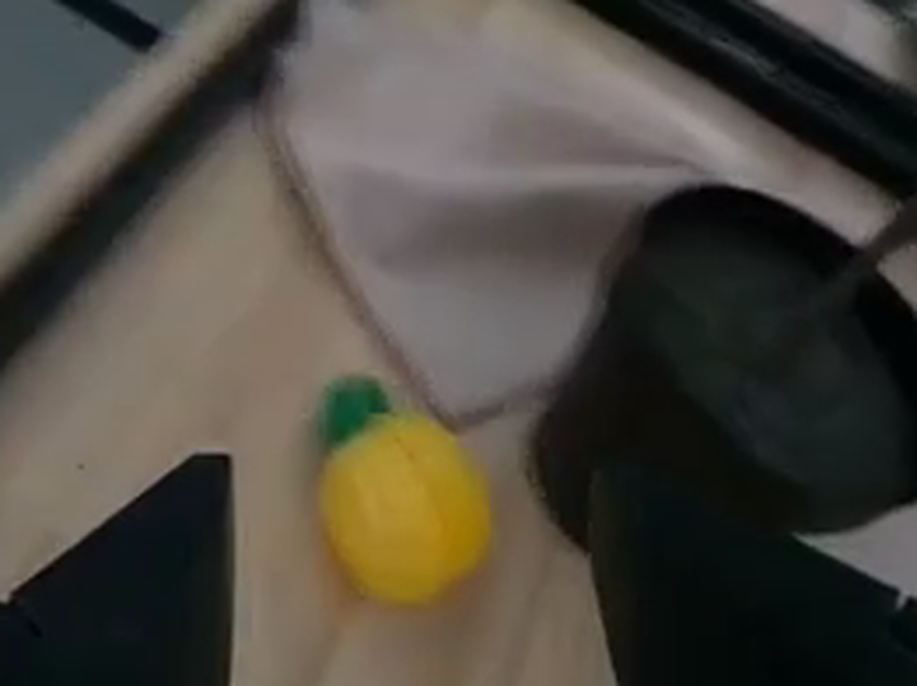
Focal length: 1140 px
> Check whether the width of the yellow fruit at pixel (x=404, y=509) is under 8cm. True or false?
true
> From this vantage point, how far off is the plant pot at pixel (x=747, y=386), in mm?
It's 343mm away.
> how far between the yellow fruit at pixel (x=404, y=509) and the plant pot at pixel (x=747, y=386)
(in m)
Best guess: 0.111m.
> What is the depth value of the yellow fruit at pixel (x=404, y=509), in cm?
Roughly 33.6cm.
